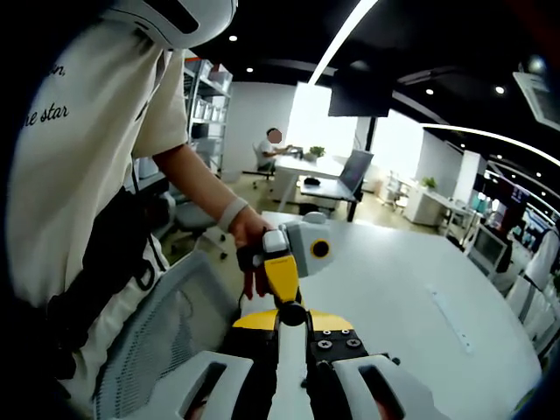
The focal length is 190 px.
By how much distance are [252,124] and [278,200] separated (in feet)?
7.248

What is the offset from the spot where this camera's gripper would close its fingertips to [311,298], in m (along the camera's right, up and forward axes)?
(0.048, -0.118, 0.291)

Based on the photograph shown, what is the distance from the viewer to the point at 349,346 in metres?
0.064

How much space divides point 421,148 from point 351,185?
5263mm

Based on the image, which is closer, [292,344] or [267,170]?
[292,344]

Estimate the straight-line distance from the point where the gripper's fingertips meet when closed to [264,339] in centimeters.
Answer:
5.7

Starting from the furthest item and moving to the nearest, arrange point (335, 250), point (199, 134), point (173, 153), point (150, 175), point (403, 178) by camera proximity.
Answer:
point (403, 178) > point (199, 134) > point (150, 175) > point (335, 250) > point (173, 153)

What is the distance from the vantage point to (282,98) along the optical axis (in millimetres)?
3613

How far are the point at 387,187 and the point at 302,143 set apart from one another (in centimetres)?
242.0

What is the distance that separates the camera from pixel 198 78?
1.337 m

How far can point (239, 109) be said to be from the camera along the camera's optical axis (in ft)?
12.065

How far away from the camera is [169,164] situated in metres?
0.281

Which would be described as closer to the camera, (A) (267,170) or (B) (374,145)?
(A) (267,170)

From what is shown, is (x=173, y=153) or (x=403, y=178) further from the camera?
(x=403, y=178)

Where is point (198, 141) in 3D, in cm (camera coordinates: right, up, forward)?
(-137.1, 123.7, 236.9)

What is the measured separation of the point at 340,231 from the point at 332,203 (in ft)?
6.538

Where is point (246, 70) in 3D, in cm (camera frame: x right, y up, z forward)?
(-98.2, 350.6, 311.2)

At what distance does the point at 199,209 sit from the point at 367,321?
4.935 feet

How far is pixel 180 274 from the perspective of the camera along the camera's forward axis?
0.246 meters

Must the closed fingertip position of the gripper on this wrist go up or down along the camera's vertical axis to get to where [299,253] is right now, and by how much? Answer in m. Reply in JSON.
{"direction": "up", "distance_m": 0.030}

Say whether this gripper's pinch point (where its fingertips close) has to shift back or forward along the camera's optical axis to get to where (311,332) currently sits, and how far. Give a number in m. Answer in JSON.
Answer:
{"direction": "back", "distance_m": 0.046}

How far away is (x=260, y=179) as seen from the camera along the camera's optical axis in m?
4.080

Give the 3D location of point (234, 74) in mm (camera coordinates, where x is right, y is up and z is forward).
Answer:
(-1289, 3533, 3239)

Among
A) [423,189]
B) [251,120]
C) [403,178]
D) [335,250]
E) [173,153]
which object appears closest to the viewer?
[173,153]

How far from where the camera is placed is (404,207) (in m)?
3.810

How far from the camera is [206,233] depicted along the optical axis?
1.815m

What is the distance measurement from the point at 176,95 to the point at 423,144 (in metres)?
6.116
